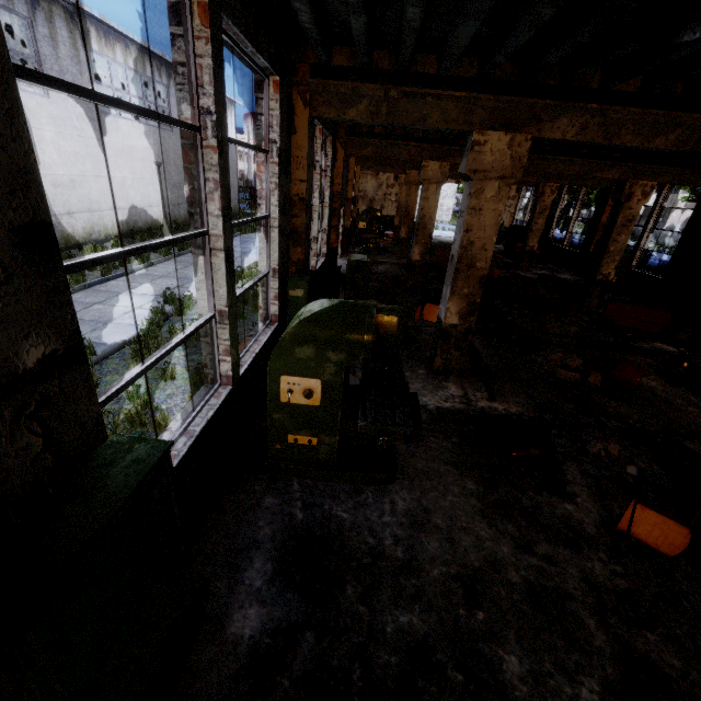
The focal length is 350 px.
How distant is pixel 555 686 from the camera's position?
98.1 inches

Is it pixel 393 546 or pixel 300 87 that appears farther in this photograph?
pixel 300 87

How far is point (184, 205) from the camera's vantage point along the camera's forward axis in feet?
69.1

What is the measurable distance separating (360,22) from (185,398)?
4.79m

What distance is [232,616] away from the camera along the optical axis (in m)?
2.71

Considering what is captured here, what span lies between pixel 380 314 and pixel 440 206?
45861 mm

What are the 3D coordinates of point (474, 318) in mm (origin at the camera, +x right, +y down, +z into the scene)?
(2156, -560, 6078)

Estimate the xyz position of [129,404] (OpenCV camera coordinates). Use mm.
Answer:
(-3220, 791, 5113)

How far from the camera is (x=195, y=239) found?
3.15 m

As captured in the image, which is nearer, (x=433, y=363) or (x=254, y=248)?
(x=433, y=363)

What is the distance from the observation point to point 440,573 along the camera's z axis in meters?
3.16

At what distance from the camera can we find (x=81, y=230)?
1377 centimetres

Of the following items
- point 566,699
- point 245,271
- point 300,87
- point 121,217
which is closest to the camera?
point 566,699

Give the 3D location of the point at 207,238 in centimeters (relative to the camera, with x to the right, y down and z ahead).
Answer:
(-126, -99, 310)

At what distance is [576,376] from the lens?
22.4 ft

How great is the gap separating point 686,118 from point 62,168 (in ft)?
56.6

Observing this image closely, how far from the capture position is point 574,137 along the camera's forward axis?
4996 millimetres

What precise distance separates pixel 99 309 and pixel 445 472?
28.0ft

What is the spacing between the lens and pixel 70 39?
1242 centimetres

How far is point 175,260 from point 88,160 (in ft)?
17.6

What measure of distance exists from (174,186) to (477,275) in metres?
20.1

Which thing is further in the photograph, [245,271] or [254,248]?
[254,248]

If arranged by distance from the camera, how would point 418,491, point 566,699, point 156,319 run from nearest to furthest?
point 566,699
point 418,491
point 156,319
